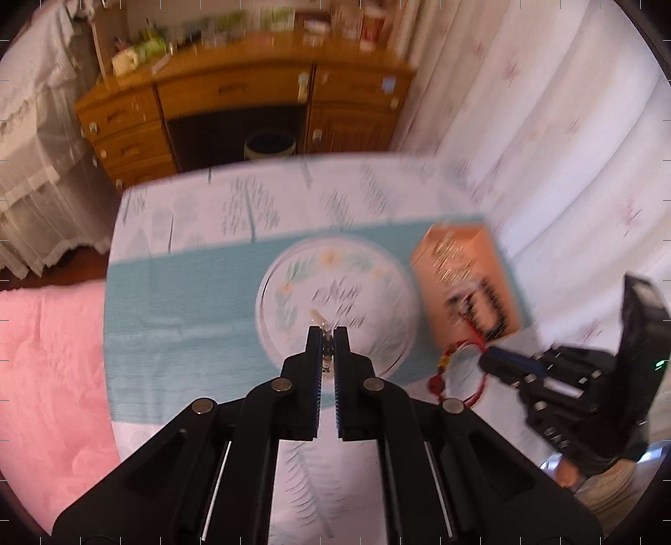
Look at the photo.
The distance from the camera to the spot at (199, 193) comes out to 37 cm.
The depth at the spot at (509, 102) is 41 cm.
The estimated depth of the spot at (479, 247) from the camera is 38 cm.
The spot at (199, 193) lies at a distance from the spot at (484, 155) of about 67 cm.
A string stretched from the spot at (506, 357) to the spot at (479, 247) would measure 26 cm.
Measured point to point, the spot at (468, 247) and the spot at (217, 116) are 82 cm apart.
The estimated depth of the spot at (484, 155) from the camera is 55 cm.
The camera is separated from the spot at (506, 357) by 17 cm.
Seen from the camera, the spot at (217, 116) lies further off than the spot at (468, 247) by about 30 cm.
